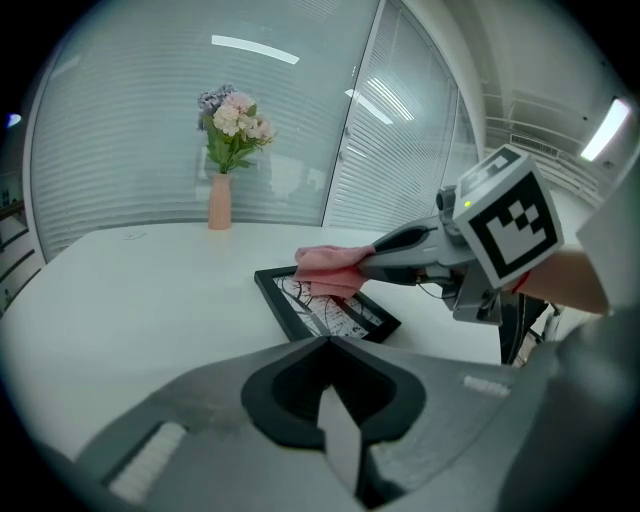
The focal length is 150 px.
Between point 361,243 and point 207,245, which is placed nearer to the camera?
point 207,245

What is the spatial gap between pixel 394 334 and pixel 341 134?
0.607 metres

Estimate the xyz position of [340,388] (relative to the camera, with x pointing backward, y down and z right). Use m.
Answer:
(-0.085, 0.091, 0.012)

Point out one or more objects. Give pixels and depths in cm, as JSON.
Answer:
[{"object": "cloth", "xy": [325, 269], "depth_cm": 17.6}]

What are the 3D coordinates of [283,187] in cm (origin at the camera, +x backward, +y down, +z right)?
(-44.5, -22.3, -12.5)

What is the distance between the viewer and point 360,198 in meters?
0.632

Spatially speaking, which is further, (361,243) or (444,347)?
(361,243)

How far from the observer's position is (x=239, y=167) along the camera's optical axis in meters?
0.349

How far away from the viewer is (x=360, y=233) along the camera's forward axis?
0.636m

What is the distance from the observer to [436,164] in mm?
859

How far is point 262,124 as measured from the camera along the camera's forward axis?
21.7 centimetres

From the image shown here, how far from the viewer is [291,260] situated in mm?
265

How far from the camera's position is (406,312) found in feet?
0.648

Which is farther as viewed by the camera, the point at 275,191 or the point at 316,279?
the point at 275,191

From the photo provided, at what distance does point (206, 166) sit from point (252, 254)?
0.300 metres

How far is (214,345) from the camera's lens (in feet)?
0.316

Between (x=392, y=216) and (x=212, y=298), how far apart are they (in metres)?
0.906

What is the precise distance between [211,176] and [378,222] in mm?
749
